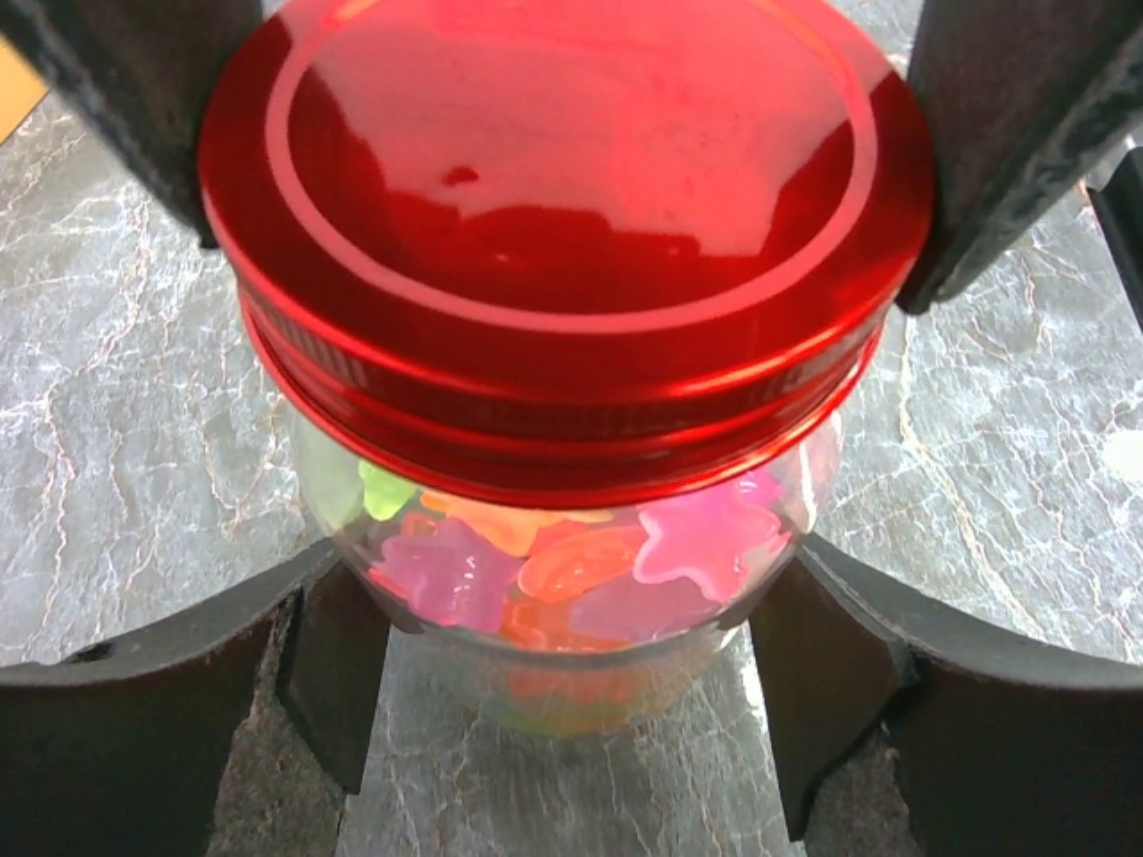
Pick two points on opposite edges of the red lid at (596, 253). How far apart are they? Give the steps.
Physical span ~ 5.1 cm
Edges: (229, 253), (917, 253)
Apparent span = 917 - 229 = 688 px
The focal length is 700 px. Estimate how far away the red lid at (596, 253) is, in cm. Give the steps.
Depth = focal length * physical span / apparent span = 700 * 5.1 / 688 = 5.2 cm
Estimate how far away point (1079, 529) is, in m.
0.176
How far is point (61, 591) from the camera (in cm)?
17.7
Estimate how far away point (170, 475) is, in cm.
19.4
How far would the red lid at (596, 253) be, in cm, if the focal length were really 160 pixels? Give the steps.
Depth = focal length * physical span / apparent span = 160 * 5.1 / 688 = 1.2 cm
